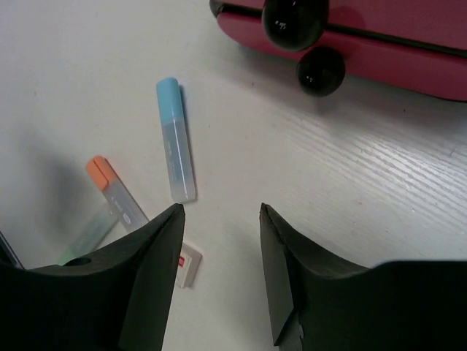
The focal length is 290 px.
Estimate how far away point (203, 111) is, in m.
0.265
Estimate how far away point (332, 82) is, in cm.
17.5
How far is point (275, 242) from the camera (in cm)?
10.0
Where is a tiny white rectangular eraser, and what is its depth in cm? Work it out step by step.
Position in the image: (190, 257)
Edge pixels: (182, 287), (193, 247)
Size in pixels = sqrt((193 - 182)^2 + (287 - 247)^2) = 41 px
Real size ≈ 3.4 cm
Distance = focal length * real size / size in pixels = 290 * 3.4 / 41 = 24.0 cm
